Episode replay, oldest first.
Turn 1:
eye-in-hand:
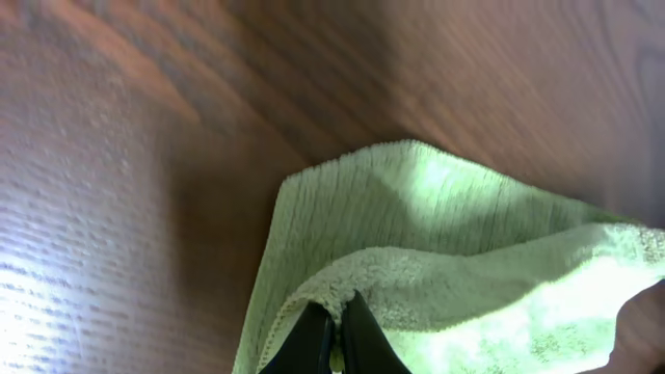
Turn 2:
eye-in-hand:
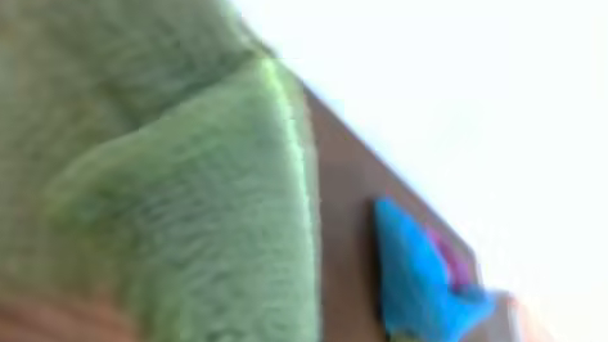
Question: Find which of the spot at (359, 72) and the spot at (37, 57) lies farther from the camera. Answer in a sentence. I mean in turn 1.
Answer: The spot at (359, 72) is further.

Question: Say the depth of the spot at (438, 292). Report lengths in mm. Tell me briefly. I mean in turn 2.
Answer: Around 572 millimetres.

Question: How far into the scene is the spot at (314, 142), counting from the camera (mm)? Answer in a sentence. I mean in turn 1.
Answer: The spot at (314, 142) sits about 159 millimetres away.

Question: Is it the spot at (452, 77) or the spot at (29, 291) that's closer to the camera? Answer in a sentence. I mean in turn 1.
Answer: The spot at (29, 291) is closest.

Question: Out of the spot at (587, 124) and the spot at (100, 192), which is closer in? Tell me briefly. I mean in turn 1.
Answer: the spot at (100, 192)

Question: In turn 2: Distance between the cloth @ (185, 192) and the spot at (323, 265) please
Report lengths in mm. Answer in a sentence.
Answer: It comes to 413 millimetres.

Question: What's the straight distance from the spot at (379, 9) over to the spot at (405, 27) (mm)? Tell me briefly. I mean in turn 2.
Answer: Close to 39 millimetres.

